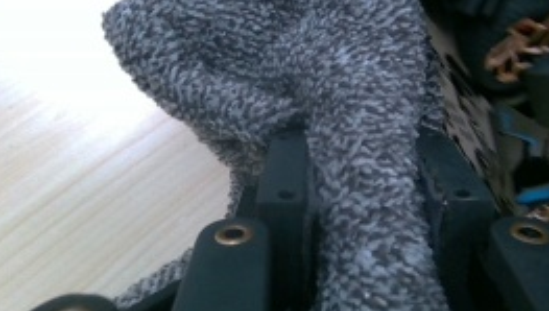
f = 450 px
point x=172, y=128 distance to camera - 10.5 inches
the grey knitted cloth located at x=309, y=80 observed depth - 3.6 inches
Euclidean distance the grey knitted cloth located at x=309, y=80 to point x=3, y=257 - 7.8 inches
